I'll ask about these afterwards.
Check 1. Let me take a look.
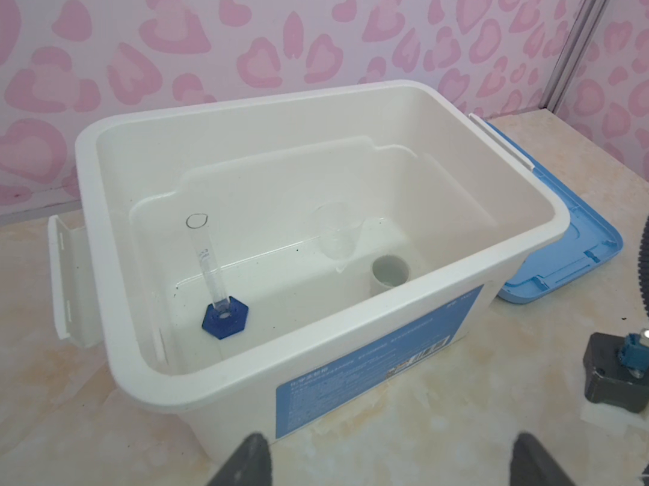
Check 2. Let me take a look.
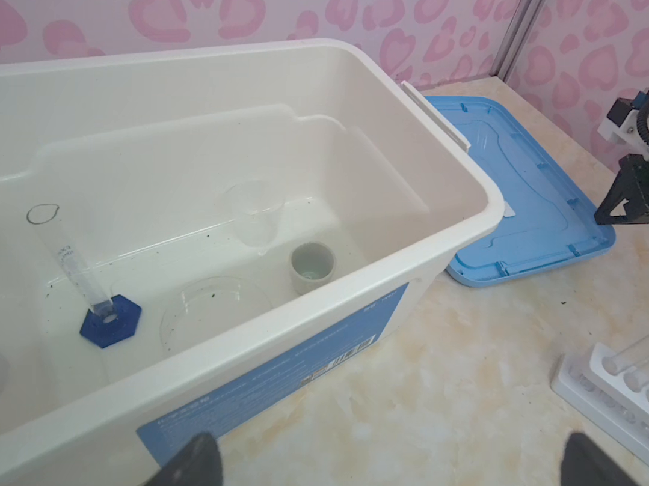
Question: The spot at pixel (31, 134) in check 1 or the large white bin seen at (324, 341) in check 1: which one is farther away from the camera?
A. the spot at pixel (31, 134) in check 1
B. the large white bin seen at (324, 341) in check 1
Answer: A

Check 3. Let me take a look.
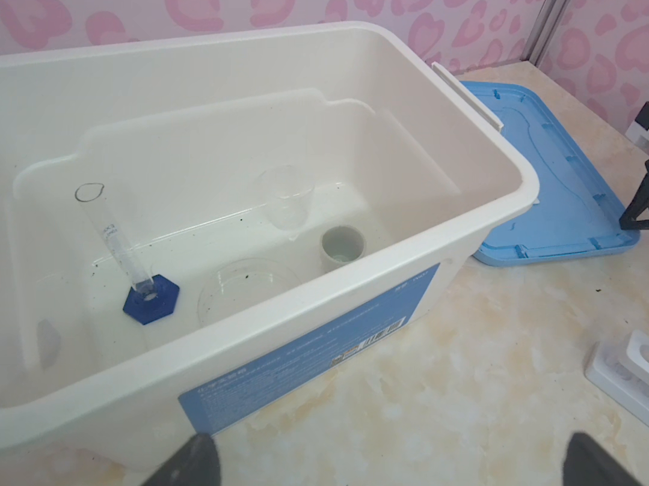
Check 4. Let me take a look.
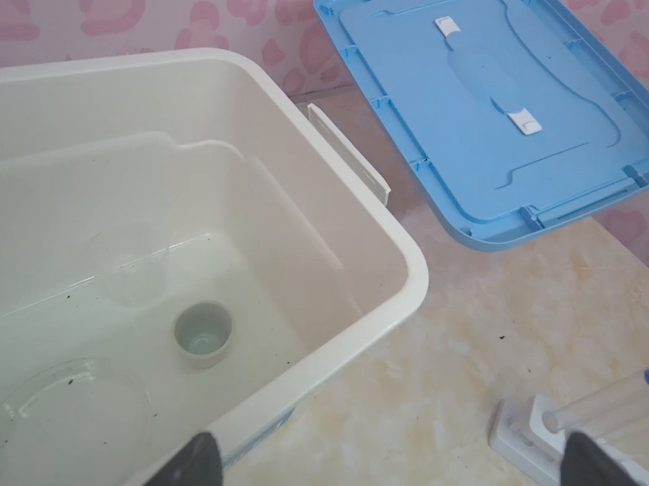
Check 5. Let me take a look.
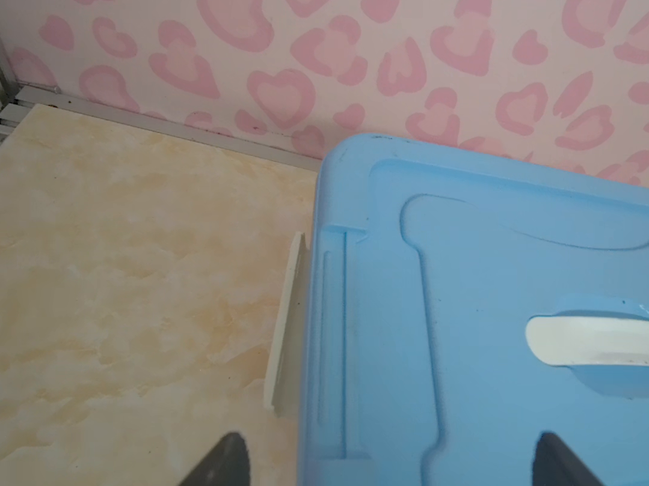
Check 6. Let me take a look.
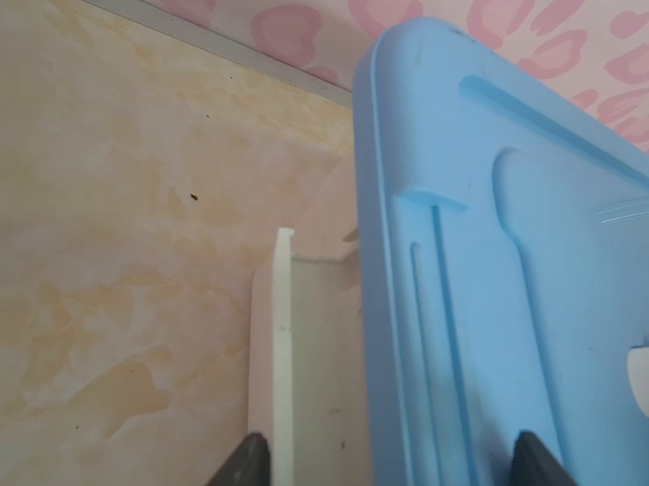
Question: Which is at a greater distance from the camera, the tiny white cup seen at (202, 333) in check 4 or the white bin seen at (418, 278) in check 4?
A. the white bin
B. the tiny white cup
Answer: B

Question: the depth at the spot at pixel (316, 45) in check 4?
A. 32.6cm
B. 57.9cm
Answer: B

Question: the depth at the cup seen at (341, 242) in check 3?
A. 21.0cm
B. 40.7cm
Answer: B

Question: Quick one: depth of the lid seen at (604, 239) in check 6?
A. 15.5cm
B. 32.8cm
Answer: A

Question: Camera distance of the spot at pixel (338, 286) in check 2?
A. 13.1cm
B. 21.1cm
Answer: B

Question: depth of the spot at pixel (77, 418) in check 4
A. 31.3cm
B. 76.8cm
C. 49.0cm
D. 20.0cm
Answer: A

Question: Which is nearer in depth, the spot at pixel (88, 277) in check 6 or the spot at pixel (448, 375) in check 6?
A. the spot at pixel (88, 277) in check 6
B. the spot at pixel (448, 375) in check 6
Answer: B

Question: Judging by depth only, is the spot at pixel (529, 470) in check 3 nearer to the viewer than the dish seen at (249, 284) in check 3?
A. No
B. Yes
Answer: B

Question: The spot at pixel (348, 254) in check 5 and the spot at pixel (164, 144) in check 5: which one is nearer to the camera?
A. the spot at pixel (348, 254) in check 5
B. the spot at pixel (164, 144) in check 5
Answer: A

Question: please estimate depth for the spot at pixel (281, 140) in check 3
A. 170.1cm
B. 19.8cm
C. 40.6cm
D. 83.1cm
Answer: C

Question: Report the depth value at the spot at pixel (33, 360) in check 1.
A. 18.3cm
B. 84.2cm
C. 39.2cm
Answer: C

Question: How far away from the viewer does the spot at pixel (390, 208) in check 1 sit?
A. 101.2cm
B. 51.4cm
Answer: B

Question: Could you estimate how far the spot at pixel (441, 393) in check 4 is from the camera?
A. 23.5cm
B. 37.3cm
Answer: B

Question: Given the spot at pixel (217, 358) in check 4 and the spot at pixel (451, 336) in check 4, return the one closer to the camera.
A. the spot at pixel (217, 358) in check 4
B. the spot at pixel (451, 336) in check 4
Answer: A

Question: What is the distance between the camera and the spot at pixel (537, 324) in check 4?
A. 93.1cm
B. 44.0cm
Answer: B

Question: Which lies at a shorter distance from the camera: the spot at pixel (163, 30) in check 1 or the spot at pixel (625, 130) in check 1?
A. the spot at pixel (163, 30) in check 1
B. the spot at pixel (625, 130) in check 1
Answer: A

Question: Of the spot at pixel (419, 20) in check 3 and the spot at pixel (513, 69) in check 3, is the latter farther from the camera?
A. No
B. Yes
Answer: B

